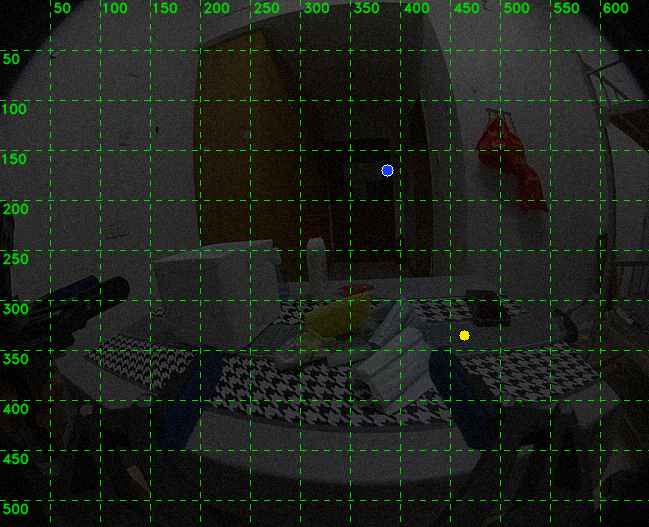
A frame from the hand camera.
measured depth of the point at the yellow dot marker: 36.4 cm
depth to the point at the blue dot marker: 365.0 cm
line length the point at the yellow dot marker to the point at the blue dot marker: 381.7 cm
